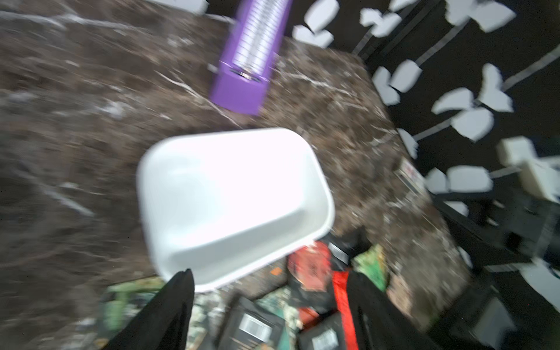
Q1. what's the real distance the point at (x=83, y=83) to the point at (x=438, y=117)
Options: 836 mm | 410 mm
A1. 836 mm

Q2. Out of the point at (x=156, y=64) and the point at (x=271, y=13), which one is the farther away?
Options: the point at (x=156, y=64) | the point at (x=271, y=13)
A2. the point at (x=156, y=64)

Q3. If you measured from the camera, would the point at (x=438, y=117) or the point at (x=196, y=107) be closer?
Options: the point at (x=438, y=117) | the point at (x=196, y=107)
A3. the point at (x=196, y=107)

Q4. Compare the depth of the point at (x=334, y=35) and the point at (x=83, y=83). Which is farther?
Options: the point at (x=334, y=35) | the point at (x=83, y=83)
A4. the point at (x=334, y=35)

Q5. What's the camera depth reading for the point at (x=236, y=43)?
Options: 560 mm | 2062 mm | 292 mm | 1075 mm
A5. 292 mm

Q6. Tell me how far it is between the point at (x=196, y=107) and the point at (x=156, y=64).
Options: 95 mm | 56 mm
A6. 95 mm

